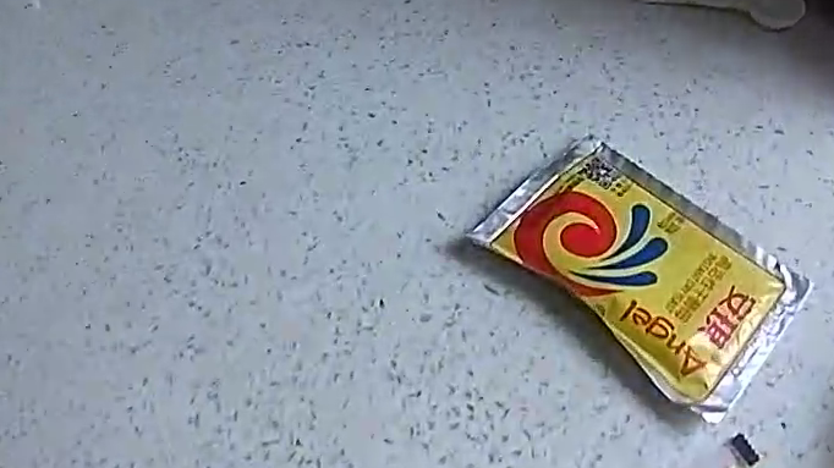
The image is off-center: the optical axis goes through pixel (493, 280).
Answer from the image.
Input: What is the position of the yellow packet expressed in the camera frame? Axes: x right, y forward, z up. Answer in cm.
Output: (4.4, 22.7, 0.7)
